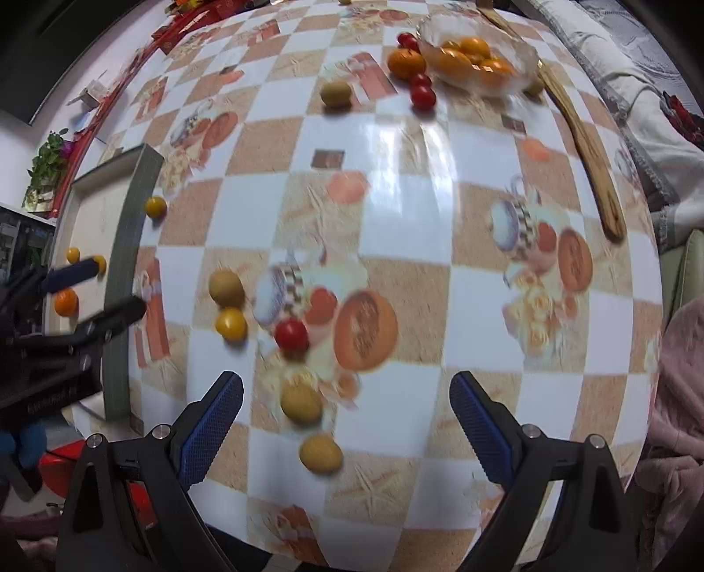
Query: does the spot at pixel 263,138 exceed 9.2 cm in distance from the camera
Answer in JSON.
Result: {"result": true}
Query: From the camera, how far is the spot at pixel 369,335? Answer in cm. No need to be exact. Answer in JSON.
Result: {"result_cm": 17}
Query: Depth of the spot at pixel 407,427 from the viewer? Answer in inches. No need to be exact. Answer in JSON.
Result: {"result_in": 6}
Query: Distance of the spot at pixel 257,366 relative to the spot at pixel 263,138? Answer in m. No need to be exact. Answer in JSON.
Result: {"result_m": 0.20}
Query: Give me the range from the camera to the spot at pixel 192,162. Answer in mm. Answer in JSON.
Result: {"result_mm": 218}
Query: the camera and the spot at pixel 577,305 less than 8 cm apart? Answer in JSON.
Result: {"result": false}
